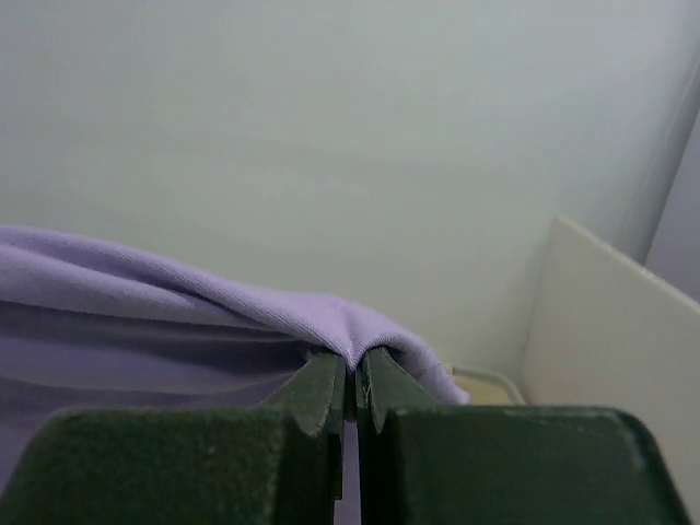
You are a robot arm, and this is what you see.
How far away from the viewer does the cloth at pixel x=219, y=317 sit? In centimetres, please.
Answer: 12.6 cm
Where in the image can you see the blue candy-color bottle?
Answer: Not in the image
